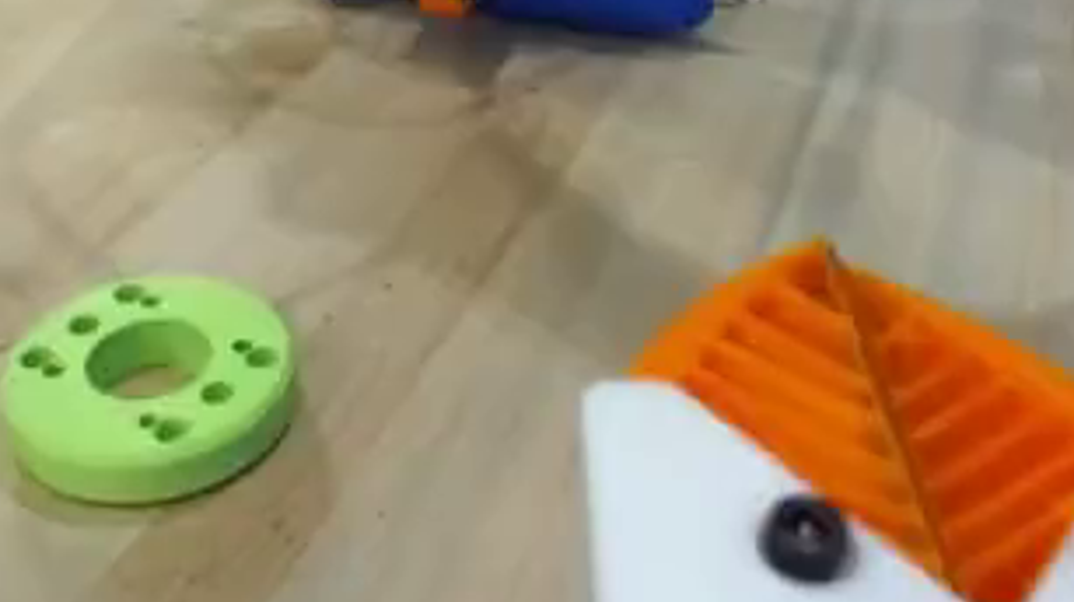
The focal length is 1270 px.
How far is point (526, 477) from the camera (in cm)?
38.4
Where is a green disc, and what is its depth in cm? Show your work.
Location: (148, 376)
Opposite edges: (1, 390), (292, 390)
Apparent size = 292 - 1 = 291 px
True size ~ 8.6 cm
Depth = focal length * true size / apparent size = 1270 * 8.6 / 291 = 37.5 cm
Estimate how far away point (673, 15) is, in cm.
60.0
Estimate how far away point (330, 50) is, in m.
0.606
